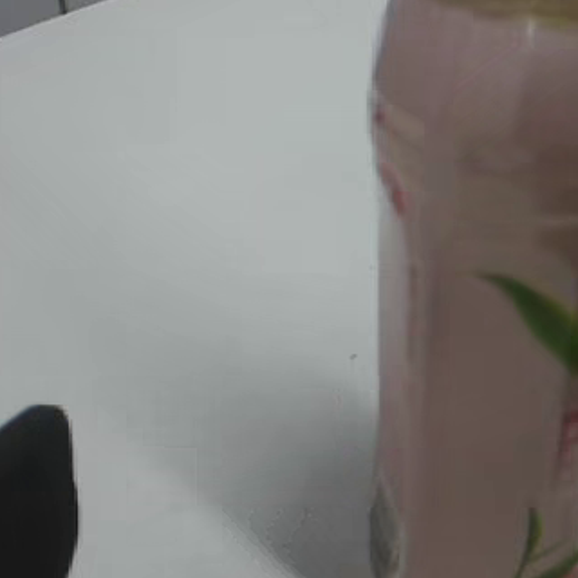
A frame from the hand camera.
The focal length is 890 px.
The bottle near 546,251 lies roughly 4.7 cm from the fingertips.
